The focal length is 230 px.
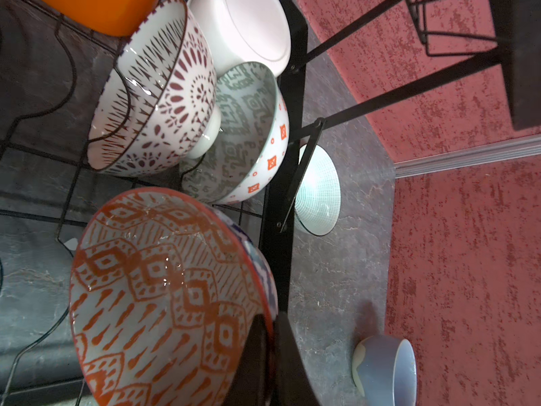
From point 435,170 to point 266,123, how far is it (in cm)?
66.4

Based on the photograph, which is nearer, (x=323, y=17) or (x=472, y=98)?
(x=323, y=17)

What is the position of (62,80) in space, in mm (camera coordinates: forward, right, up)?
(170, -160, 88)

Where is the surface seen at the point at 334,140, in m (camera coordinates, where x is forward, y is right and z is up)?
(0.455, 0.126, 0.117)

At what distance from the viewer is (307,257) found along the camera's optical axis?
0.362 meters

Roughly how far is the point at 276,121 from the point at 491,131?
2.206 ft

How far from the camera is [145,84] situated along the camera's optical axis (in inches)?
7.38

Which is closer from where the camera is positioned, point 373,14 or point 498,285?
point 373,14

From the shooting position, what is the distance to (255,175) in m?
0.158

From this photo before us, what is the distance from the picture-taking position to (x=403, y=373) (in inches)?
16.80

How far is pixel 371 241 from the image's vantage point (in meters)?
0.528

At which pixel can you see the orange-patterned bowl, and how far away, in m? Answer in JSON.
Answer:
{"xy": [163, 298], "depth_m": 0.149}

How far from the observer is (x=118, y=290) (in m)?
0.136

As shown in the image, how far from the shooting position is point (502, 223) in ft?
1.725

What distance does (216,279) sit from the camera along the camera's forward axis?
14.7 centimetres

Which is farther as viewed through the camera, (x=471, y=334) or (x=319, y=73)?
(x=471, y=334)

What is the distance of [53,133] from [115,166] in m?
0.090

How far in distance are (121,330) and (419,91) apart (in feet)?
0.828
